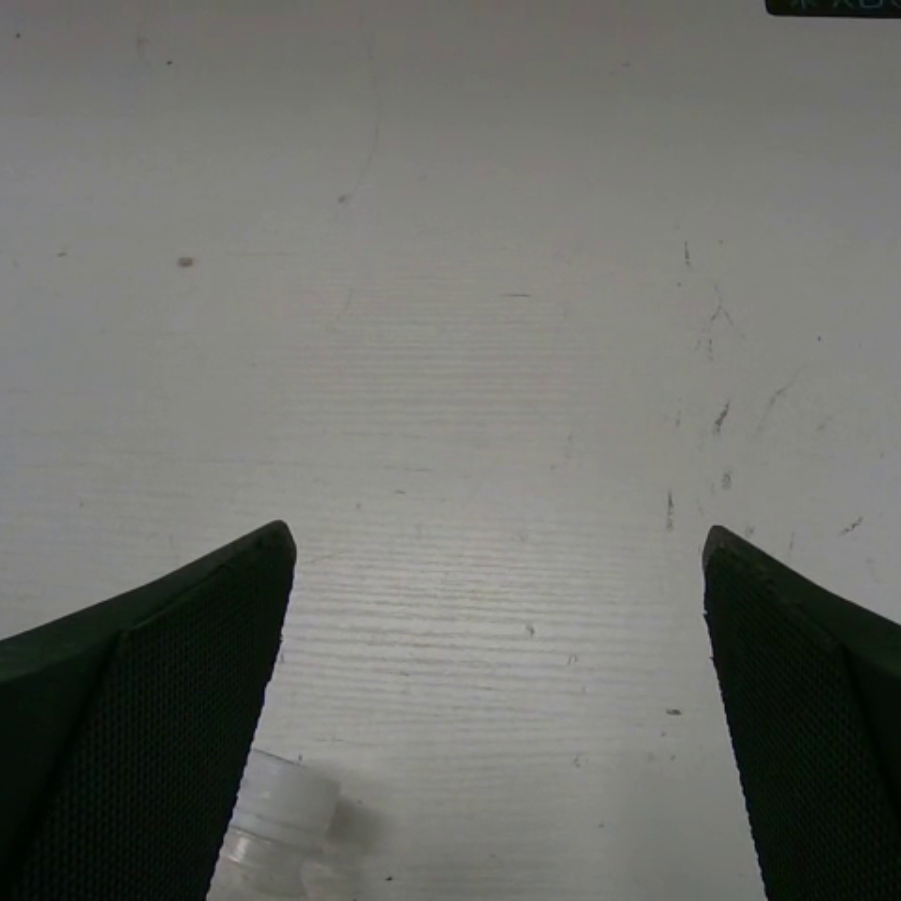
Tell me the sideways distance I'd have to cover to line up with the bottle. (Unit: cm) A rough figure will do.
left: 5cm

